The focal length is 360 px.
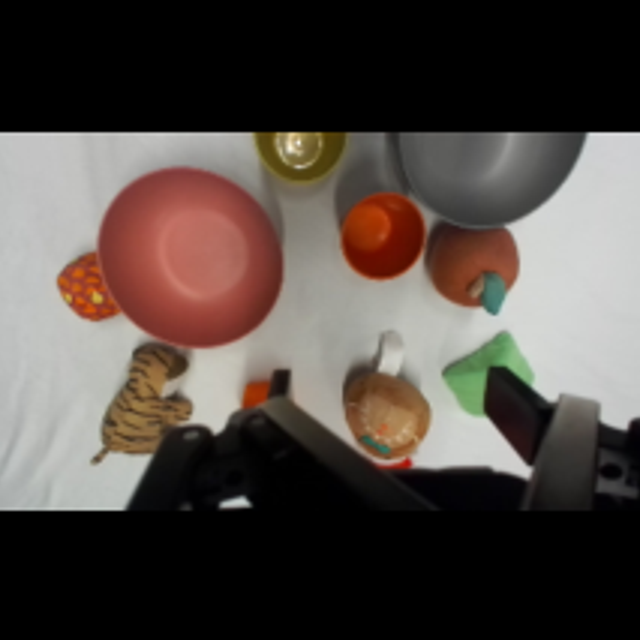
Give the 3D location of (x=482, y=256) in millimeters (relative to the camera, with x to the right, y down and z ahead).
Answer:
(161, -63, 363)

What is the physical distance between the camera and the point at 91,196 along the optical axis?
1.243 feet

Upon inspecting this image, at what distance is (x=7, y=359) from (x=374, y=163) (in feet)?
1.577

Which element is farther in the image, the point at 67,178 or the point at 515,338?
the point at 515,338

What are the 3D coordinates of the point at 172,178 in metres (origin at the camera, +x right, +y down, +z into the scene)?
(-0.137, -0.131, 0.339)

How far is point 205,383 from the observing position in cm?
45.7

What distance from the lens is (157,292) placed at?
15.58 inches

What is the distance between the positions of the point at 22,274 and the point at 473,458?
61.9 centimetres

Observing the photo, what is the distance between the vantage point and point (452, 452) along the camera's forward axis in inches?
20.50

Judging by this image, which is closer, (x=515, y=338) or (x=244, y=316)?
(x=244, y=316)

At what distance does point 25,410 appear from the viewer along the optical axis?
1.481ft

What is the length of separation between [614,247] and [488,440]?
294 mm

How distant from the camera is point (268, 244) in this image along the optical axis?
375 mm

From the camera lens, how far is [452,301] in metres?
0.403

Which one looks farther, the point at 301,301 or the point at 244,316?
the point at 301,301

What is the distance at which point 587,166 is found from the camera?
409 mm

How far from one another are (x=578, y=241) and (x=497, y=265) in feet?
0.507
